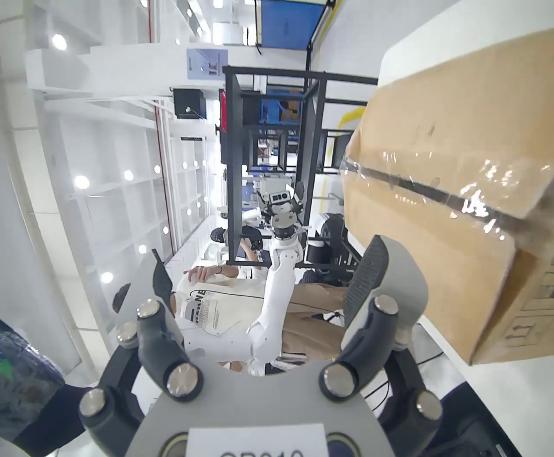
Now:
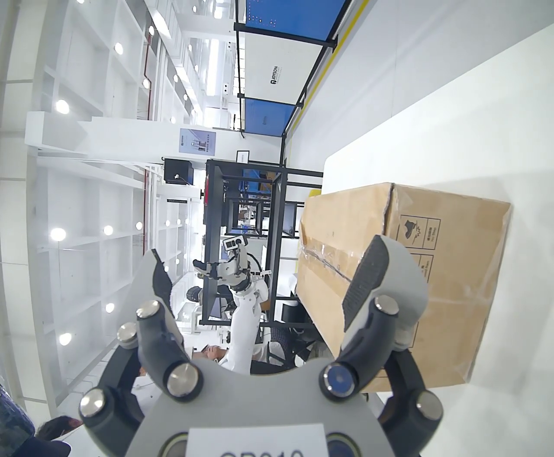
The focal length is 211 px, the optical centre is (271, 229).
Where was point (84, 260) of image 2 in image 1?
[112, 204]
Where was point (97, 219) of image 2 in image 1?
[116, 164]
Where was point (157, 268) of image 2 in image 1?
on the gripper
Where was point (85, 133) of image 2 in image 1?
[87, 67]
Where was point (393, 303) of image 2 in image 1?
on the gripper
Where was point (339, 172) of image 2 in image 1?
[405, 73]
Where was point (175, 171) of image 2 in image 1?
[186, 103]
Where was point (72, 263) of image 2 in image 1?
[101, 207]
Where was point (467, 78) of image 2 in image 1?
out of view
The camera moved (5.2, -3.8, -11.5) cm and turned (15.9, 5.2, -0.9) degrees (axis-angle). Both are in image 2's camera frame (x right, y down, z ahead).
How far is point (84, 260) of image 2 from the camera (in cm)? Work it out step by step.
Same point in image 1: (112, 204)
Lens distortion: too large to triangulate
Estimated depth ≈ 371.2 cm
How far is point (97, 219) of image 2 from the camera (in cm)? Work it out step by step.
Same point in image 1: (116, 164)
Lens distortion: small
Corrected for the turn = (116, 164) rotated by (-15.9, -5.2, 0.9) degrees = (94, 220)
Shift in x = 94 - 97 = -3 px, too small to triangulate
Estimated depth ≈ 394.0 cm
